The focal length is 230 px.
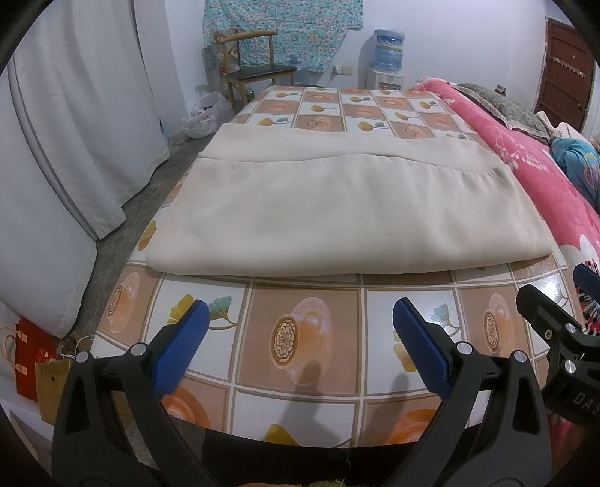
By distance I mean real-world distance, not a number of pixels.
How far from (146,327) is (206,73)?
216.1 centimetres

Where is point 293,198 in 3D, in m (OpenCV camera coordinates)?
(-0.008, -0.040, 0.223)

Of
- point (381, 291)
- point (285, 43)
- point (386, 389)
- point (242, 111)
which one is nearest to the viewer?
point (386, 389)

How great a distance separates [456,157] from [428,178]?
103 mm

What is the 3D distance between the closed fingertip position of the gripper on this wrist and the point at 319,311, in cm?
6.3

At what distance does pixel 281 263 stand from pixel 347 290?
62 millimetres

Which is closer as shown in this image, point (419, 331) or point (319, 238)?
point (419, 331)

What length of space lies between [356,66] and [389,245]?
6.961ft

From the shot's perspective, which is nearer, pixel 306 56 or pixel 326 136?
pixel 326 136

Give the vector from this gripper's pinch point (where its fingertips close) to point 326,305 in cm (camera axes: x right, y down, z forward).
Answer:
(2.2, 2.1, 5.9)

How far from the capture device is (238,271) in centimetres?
19.6

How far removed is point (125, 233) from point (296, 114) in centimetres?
100.9

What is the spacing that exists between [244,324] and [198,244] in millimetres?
87

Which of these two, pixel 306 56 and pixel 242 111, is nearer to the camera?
pixel 242 111

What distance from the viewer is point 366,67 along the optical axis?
158.8 centimetres

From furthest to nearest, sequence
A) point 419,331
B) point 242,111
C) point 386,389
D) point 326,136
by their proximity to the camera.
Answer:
point 242,111 > point 326,136 > point 386,389 > point 419,331

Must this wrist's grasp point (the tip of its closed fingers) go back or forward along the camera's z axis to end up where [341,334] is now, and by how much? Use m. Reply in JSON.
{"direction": "forward", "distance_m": 0.042}

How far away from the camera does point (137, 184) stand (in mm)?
1094

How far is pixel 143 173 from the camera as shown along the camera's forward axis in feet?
3.713

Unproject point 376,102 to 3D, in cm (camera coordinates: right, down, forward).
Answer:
(20.0, -36.5, 51.6)

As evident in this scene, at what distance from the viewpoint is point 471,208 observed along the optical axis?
208mm

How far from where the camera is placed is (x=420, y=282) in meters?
0.196

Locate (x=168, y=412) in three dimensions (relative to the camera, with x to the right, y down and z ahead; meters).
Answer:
(-0.111, 0.146, 0.128)

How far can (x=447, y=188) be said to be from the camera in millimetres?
226

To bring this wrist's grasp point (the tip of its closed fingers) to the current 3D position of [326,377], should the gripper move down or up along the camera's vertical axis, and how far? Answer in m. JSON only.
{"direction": "down", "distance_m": 0.070}

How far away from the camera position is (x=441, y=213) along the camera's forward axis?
198mm

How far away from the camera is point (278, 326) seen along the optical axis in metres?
0.179
